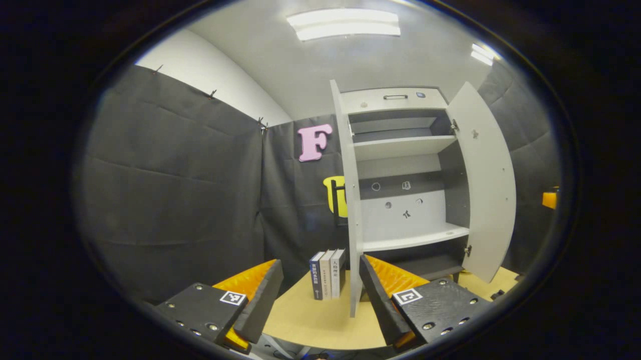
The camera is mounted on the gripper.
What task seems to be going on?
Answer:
Possibly putting books in a cabinet
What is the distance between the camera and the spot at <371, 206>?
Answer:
0.780 metres
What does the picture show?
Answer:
A fisheye view shows a two-jawed gripper in front of an open white and grey cabinet, with some books standing on a wooden surface and black cloth hung around the walls.
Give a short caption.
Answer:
A gripper facing an open cabinet beside a few upright books.
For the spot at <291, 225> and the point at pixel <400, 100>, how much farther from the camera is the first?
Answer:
0.673 metres
